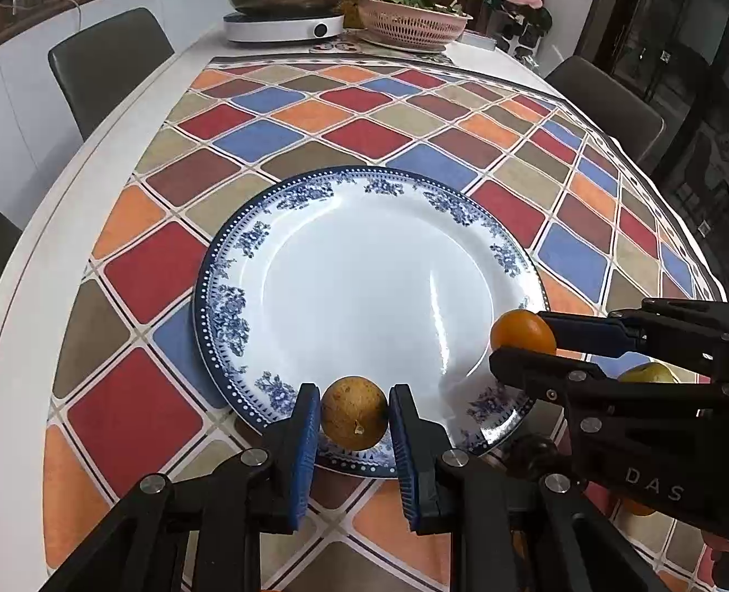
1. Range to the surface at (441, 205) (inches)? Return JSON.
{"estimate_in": 9.9}
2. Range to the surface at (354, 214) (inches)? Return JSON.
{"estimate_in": 9.4}
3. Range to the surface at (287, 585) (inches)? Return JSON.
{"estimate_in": 4.4}
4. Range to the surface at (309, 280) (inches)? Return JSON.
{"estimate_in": 8.0}
